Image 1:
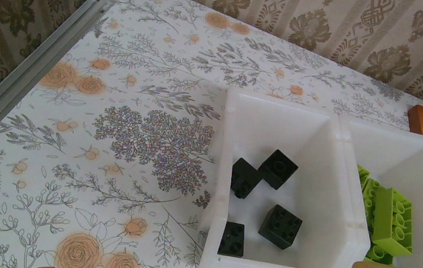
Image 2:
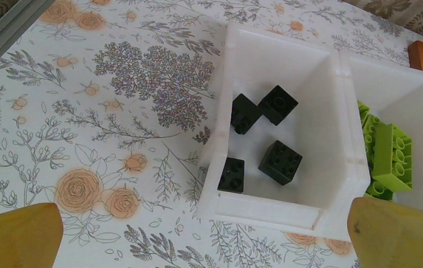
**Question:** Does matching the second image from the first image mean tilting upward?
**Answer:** no

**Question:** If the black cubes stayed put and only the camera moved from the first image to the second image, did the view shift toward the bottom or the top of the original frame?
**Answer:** the bottom

